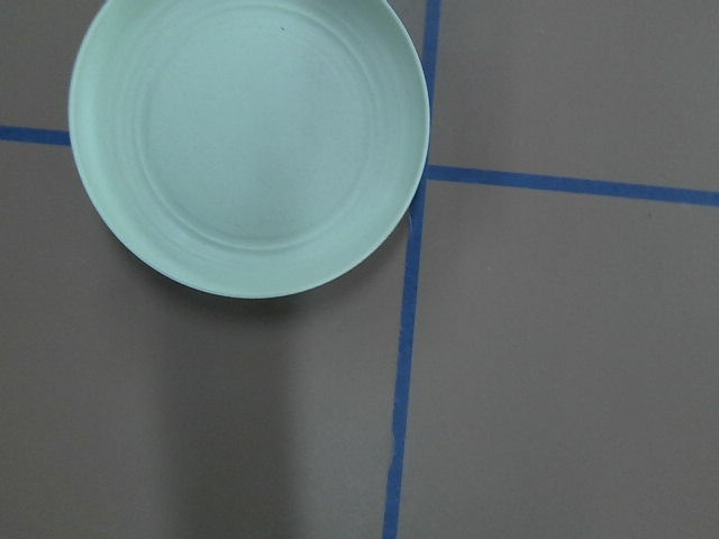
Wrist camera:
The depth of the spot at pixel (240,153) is 355 millimetres.
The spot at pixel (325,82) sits 358 millimetres from the camera.
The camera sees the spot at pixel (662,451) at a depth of 376 millimetres.
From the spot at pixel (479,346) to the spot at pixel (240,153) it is 215 millimetres.
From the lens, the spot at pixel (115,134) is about 342 millimetres away.
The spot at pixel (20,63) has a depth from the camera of 355 millimetres.
